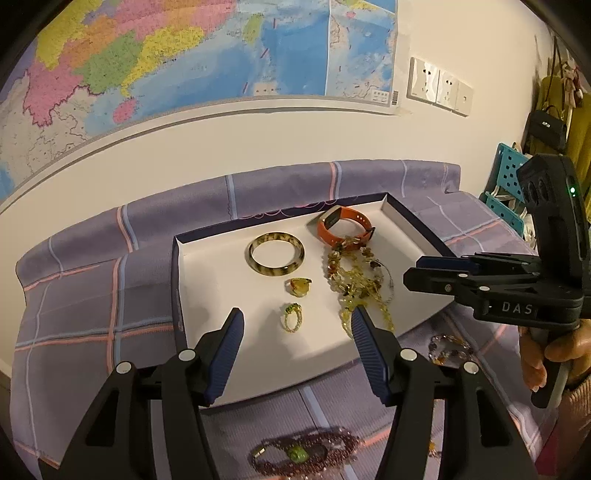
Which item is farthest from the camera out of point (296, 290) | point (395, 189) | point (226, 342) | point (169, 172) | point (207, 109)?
point (395, 189)

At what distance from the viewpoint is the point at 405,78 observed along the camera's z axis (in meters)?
0.281

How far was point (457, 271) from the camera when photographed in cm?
13.4

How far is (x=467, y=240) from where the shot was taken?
292mm

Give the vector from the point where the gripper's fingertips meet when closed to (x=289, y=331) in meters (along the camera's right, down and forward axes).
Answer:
(-0.005, 0.032, 0.059)

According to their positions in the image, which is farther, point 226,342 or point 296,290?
point 296,290

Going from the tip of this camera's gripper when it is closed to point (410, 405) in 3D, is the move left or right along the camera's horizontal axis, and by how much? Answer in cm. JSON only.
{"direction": "right", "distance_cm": 3.4}

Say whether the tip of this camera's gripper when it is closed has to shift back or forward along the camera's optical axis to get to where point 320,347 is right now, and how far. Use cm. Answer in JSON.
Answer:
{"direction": "forward", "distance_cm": 5.1}

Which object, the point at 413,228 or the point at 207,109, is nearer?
the point at 207,109

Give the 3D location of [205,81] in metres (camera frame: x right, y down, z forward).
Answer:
(-0.114, -0.218, 0.205)

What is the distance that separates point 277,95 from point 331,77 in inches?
3.48

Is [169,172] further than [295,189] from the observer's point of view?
No

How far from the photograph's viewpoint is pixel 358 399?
5.88 inches

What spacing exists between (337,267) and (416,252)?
123 millimetres

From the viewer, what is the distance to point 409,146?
0.392m

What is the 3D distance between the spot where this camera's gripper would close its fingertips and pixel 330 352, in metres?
0.074

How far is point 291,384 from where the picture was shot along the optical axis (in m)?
0.134

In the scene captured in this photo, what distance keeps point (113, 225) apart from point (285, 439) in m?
0.339

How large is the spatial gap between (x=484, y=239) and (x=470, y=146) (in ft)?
1.227

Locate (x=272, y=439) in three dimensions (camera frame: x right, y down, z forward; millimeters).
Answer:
(-17, 136, 125)

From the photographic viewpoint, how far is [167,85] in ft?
0.614

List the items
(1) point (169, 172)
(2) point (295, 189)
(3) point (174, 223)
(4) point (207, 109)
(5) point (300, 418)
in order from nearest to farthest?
(5) point (300, 418), (4) point (207, 109), (1) point (169, 172), (3) point (174, 223), (2) point (295, 189)

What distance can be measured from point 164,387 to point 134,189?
1.025ft

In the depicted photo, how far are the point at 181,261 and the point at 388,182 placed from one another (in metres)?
0.381

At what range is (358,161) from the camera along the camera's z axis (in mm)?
369

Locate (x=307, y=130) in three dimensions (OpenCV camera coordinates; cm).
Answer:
(1.7, -19.0, 30.9)

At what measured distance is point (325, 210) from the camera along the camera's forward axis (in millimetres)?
291
